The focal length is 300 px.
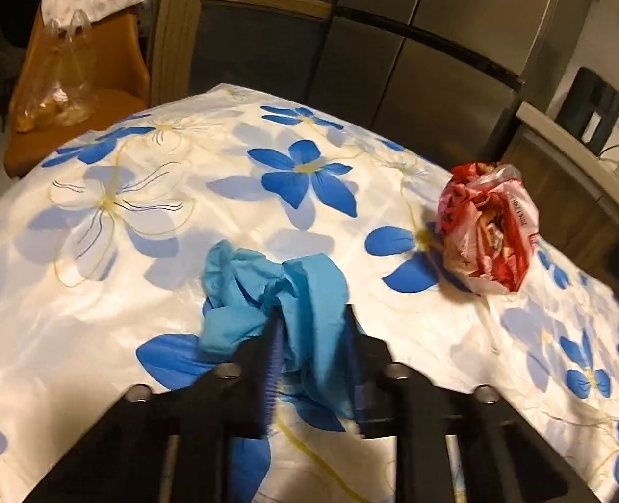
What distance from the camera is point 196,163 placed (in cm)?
20.4

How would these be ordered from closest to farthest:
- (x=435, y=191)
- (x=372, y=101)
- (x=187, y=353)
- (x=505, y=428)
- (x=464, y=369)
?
(x=505, y=428) < (x=187, y=353) < (x=464, y=369) < (x=435, y=191) < (x=372, y=101)

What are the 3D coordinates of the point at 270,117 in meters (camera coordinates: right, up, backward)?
(-0.044, 0.149, -0.308)

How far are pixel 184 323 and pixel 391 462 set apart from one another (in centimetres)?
10.7

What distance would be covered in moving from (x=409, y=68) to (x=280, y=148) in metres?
0.710

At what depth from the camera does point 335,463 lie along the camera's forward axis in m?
0.095

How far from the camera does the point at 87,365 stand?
8.8cm

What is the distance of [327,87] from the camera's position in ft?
3.241

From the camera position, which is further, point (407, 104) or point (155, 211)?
point (407, 104)

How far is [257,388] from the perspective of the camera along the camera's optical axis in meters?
0.072

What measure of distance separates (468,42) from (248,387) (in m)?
0.863

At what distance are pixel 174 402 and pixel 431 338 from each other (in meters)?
0.139

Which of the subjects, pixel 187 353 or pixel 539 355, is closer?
pixel 187 353

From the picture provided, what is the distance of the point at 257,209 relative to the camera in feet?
0.616

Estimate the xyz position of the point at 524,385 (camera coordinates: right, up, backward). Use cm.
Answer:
(14.2, -9.0, -14.6)

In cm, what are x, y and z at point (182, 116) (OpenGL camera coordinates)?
(-13.2, 13.8, -26.7)

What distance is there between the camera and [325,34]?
94.5cm

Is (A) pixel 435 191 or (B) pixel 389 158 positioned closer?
(A) pixel 435 191

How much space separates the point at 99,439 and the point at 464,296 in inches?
8.34

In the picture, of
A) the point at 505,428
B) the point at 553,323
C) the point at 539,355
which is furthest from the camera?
the point at 553,323

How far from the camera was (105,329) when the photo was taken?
101mm

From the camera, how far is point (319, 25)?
903 millimetres

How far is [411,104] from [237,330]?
862 millimetres
